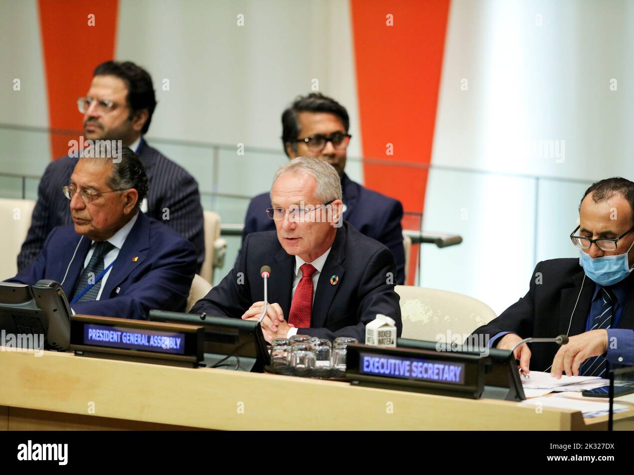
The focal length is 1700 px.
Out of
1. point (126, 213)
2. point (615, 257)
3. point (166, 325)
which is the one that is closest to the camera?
point (166, 325)

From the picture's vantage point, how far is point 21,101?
1231 centimetres

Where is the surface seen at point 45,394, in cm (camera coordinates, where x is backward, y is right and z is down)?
(-413, -66, 38)

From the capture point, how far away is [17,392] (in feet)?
13.7

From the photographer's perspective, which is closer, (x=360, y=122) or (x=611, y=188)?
(x=611, y=188)

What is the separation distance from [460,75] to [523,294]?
2300mm

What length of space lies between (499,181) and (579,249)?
4721 millimetres

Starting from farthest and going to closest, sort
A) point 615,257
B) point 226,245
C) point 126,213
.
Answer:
point 226,245 → point 126,213 → point 615,257

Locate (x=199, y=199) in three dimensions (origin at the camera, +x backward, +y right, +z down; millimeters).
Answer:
(-7230, -500, -160)

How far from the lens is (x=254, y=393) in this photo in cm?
375

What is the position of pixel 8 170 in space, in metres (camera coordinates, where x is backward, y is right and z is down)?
(-9.93, -1.80, -0.39)

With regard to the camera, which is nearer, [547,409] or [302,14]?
[547,409]

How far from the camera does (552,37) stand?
10.7 meters

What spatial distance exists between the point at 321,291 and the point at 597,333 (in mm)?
978

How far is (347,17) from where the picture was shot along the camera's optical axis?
12.6m

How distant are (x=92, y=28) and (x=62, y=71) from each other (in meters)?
0.37

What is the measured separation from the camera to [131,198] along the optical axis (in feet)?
19.2

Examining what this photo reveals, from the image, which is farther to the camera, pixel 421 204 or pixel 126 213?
pixel 421 204

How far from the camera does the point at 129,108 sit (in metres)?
7.68

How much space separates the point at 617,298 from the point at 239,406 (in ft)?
4.84

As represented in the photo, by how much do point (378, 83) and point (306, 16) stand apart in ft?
3.52

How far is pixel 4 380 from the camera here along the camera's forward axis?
13.8 feet

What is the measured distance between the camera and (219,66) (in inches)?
498
